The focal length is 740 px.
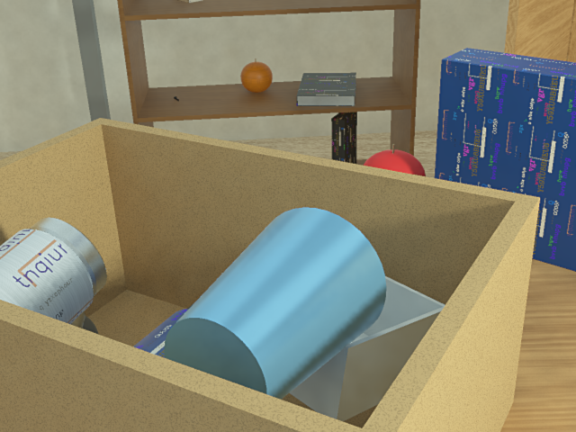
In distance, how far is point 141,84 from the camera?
1.861 meters

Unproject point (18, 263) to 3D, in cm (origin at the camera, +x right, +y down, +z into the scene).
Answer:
(-17.5, 3.1, 48.0)

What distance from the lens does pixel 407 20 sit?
1.784 metres

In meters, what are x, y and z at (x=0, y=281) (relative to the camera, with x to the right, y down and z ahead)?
(-0.182, 0.041, 0.469)

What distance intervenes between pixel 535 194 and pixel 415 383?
0.448 metres

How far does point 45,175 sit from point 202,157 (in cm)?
12.7

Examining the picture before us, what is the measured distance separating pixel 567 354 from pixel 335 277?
0.306 m

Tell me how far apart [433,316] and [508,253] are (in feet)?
0.232

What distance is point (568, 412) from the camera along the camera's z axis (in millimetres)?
538

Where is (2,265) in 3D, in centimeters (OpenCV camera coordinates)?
(-18.4, 3.2, 47.7)

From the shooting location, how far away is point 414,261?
1.735 ft

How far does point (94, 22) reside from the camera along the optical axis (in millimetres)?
2583

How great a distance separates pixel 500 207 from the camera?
478 mm

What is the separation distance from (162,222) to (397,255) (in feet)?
0.725

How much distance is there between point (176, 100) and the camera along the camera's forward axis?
6.172ft

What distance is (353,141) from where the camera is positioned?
1968 millimetres

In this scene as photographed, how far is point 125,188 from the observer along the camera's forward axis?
652 millimetres

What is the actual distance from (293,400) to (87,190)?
25.3cm
